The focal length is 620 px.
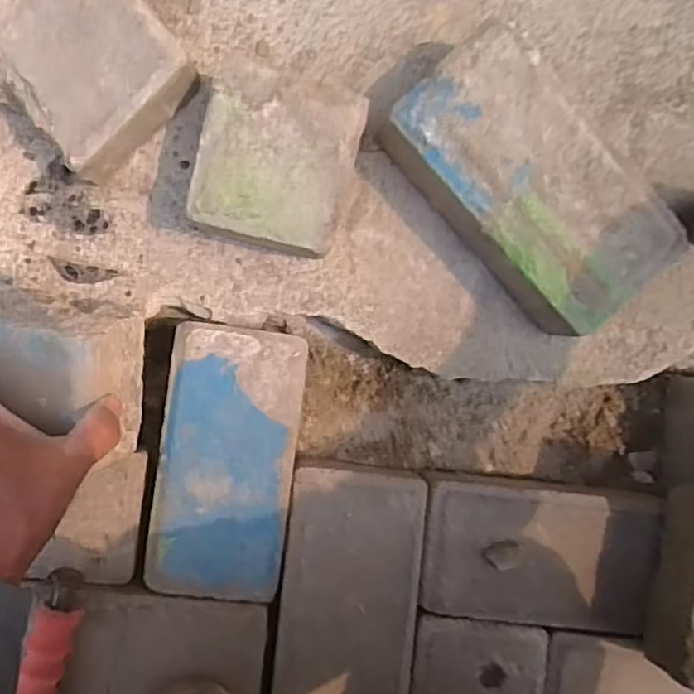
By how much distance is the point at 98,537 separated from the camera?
0.473 meters

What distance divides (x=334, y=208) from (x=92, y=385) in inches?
7.71

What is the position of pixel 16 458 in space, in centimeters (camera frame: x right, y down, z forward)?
(-18.7, 6.3, 33.9)

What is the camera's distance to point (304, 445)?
1.759 feet

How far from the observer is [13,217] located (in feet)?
1.532

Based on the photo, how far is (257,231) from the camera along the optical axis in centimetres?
41.8

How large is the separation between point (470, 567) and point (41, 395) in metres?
0.341

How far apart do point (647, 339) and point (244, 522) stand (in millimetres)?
351

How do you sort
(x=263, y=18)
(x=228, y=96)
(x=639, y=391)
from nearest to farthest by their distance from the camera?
1. (x=228, y=96)
2. (x=263, y=18)
3. (x=639, y=391)

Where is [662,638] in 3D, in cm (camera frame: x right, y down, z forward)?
(23.4, 21.7, 47.9)

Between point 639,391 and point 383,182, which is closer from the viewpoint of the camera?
point 383,182

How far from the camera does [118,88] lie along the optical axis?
0.400 meters

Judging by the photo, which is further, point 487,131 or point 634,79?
point 634,79

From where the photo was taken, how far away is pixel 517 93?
1.391 ft

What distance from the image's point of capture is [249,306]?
1.588 ft

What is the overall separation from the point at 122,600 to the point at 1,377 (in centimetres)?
19.7

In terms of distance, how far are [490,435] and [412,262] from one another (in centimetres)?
17.4

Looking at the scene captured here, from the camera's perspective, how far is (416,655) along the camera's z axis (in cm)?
48.7

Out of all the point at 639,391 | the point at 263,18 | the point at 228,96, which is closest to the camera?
the point at 228,96

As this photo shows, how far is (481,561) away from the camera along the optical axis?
1.610ft

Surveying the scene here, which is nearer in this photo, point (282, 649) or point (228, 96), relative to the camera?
point (228, 96)

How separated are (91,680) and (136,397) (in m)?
0.223

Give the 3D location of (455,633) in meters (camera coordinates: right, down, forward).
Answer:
(0.084, 0.222, 0.489)
